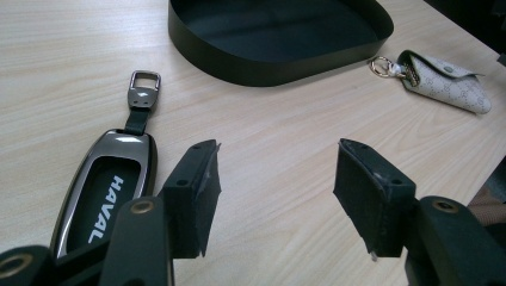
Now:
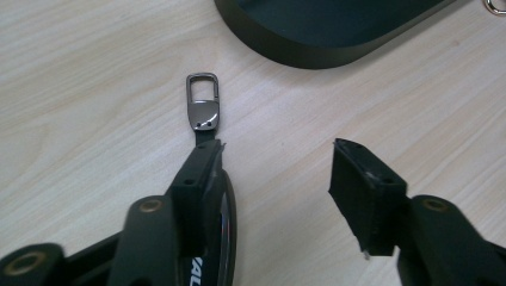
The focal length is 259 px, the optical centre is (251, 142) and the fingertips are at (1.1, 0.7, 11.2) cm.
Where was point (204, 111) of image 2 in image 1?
[143, 95]
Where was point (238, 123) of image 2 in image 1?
[173, 112]
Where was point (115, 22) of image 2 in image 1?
[79, 30]
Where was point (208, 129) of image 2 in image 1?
[144, 106]
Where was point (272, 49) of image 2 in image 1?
[212, 64]
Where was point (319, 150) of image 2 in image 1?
[245, 141]
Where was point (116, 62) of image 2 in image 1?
[70, 55]
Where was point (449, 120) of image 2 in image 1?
[354, 134]
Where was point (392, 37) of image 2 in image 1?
[305, 73]
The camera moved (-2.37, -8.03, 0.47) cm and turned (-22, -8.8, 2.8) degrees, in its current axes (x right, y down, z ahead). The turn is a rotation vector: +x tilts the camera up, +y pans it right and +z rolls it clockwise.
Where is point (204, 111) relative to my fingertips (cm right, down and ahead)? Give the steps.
Same point in image 1: (143, 95)
Lens distortion: small
With the camera's turn undone = (143, 95) rotated by (22, 8.8, -2.8) degrees = (170, -10)
Parallax in y = -10 - 111 = -121 px
Pixels from centre = -10 - 142 = -152 px
Depth = (focal length * move down - pixels from centre * move ahead) / parallax = (259 * (-8.03) - (-152) * 0.47) / (-121) = (-2079.77 - (-71.44)) / (-121) = -2008.33 / (-121) = 16.6 cm
Right of the camera = (x - centre x) * depth / focal length = (204 - 251) * 16.6 / 259 = -3.0 cm
Down from the camera = (y - centre y) * depth / focal length = (111 - 142) * 16.6 / 259 = -2.0 cm
Offset = (right, down, depth) - fingertips = (-3.0, -2.0, 16.6) - (1.1, 0.7, 11.2) = (-4.1, -2.7, 5.4) cm
Between the fingers? no
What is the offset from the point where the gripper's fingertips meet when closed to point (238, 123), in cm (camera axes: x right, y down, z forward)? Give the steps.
Same point in image 1: (173, 112)
Lens distortion: small
With the camera's turn undone = (173, 112) rotated by (22, 8.8, -2.8) degrees = (204, 7)
Parallax in y = 7 - 123 = -116 px
Pixels from centre = 7 - 142 = -135 px
Depth = (focal length * move down - pixels from centre * move ahead) / parallax = (259 * (-8.03) - (-135) * 0.47) / (-116) = (-2079.77 - (-63.45)) / (-116) = -2016.32 / (-116) = 17.4 cm
Right of the camera = (x - centre x) * depth / focal length = (238 - 251) * 17.4 / 259 = -0.9 cm
Down from the camera = (y - centre y) * depth / focal length = (123 - 142) * 17.4 / 259 = -1.3 cm
Offset = (right, down, depth) - fingertips = (-0.9, -1.3, 17.4) - (1.1, 0.7, 11.2) = (-2.0, -2.0, 6.2) cm
Between the fingers? no
